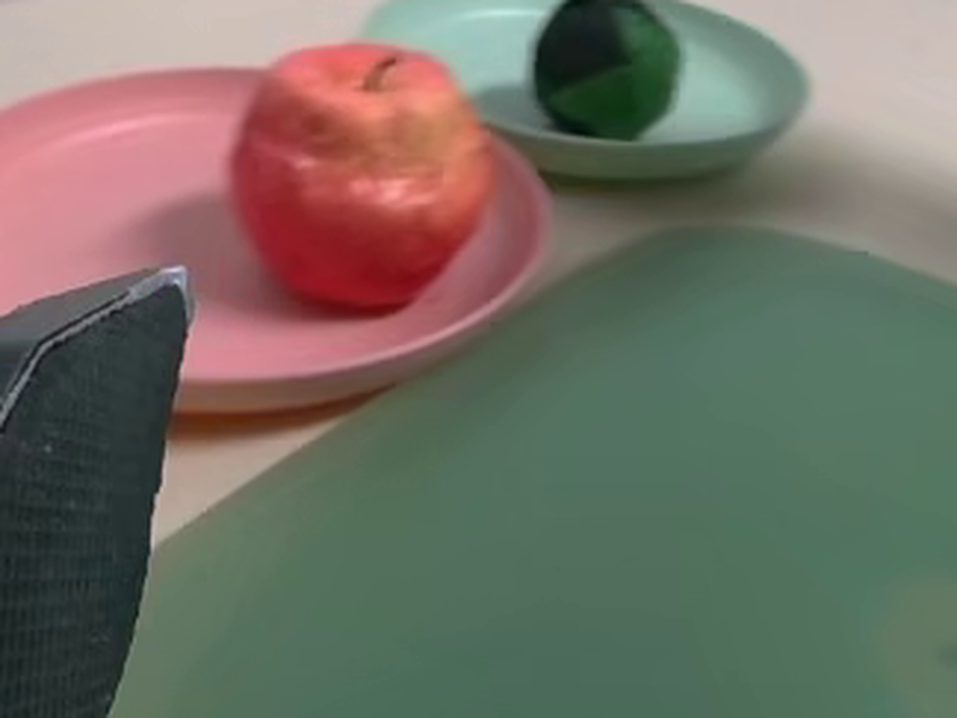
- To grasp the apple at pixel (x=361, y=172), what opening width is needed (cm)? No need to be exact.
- The apple at pixel (x=361, y=172): about 7 cm.
